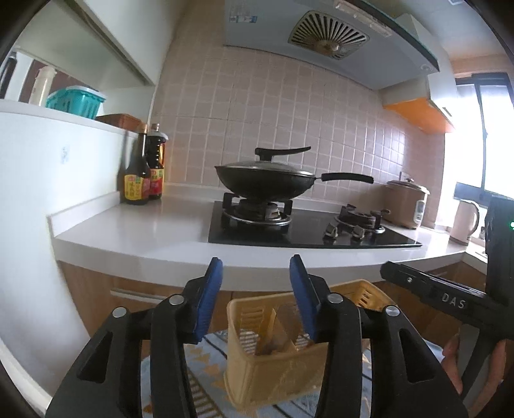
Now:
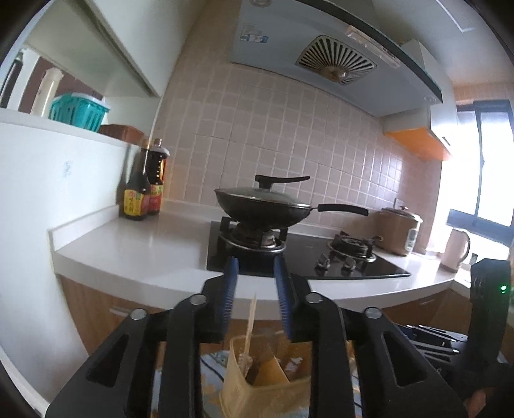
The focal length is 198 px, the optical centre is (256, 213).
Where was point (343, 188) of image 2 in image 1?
[346, 161]
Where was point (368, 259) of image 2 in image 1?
[377, 230]
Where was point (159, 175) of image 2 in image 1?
[159, 159]
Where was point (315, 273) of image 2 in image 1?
[323, 243]
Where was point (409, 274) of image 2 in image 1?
[420, 244]
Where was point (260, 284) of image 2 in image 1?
[265, 253]
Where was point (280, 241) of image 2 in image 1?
[285, 215]
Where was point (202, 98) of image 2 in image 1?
[197, 81]
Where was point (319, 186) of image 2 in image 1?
[322, 160]
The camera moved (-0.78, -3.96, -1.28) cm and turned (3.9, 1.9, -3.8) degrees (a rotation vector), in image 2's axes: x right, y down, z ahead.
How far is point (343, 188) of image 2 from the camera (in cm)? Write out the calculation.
Match in image 1: (346, 161)
Lens distortion: too large to triangulate
Estimated depth ~ 98.0 cm
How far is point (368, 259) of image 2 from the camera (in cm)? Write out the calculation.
Match in image 1: (377, 230)
Lens distortion: too large to triangulate
Estimated depth ~ 65.1 cm
